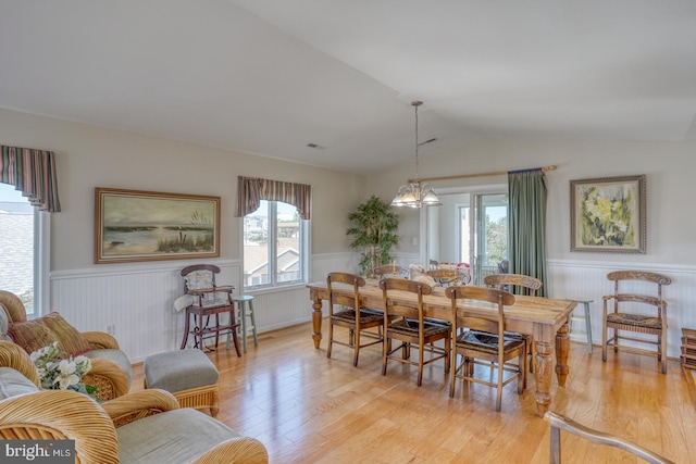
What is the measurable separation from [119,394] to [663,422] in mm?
3831

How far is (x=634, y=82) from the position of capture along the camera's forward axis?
2.63 m

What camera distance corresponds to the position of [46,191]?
329cm

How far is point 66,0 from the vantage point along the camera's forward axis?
2.12 meters

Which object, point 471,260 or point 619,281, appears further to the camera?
point 471,260

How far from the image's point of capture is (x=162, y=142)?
162 inches

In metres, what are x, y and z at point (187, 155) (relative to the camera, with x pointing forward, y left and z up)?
(4.33, 1.91, 0.91)

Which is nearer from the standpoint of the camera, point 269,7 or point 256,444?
point 256,444

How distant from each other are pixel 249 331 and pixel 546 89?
4396 millimetres

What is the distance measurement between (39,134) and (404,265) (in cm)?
509

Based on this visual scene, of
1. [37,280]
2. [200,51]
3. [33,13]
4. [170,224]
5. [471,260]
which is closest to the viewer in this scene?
[33,13]

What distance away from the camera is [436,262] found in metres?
6.03

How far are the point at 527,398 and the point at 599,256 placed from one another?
2475mm

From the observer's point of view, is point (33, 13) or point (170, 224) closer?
point (33, 13)

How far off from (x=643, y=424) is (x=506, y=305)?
4.03 feet

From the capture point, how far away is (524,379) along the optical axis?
3.22 m

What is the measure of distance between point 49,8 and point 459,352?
371 cm

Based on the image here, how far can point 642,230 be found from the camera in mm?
4305

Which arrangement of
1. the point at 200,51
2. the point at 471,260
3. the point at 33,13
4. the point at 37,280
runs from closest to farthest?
1. the point at 33,13
2. the point at 200,51
3. the point at 37,280
4. the point at 471,260

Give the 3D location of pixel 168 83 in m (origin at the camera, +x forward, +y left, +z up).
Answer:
(3.05, 1.51, 1.25)

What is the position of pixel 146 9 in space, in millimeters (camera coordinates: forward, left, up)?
(2258, 1251, 1383)

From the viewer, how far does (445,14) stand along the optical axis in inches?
81.6

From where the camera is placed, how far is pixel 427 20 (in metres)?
2.17
